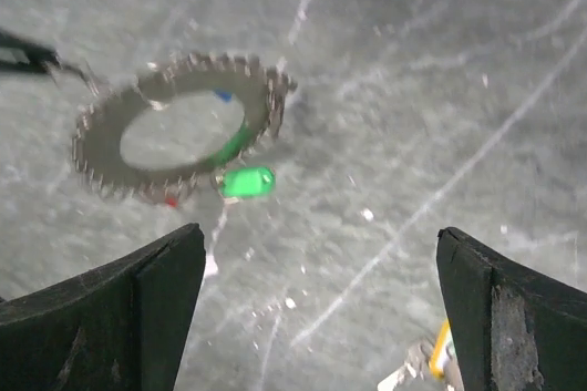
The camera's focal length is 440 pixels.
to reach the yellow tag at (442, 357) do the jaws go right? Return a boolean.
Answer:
true
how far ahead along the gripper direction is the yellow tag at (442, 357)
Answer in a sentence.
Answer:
The axial distance from the jaws to the yellow tag at (442, 357) is 1.7 centimetres.
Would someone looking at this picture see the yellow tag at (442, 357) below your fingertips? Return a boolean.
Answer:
True.
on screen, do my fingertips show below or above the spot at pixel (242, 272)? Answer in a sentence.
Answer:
In the image, the fingertips are above the spot at pixel (242, 272).
